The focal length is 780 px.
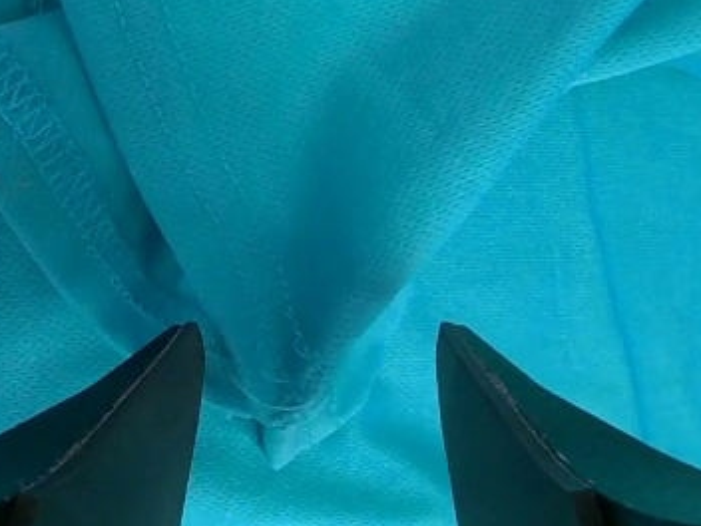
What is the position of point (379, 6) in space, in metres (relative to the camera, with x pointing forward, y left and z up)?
(0.168, -0.006, 0.055)

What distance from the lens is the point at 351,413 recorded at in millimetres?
194

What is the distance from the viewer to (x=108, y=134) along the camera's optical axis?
15.8 cm

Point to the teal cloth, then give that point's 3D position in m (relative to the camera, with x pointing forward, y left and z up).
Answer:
(480, 60), at (0.163, -0.027, 0.042)

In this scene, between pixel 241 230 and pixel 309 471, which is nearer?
pixel 241 230

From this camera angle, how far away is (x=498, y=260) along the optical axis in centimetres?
20.2

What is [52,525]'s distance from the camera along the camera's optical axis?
0.071 metres

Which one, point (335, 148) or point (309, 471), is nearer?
point (335, 148)

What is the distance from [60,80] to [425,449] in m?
0.130

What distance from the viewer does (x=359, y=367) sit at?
0.586 feet

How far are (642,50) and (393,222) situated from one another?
0.241ft

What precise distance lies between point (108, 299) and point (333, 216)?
5.1 centimetres

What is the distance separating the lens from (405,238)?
16.1 centimetres

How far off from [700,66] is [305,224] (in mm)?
112

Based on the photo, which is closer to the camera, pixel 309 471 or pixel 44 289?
pixel 44 289

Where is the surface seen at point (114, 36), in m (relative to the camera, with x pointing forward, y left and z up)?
(0.150, 0.046, 0.044)

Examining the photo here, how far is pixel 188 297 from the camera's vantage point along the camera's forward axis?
17.2cm

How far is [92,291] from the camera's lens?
0.164m
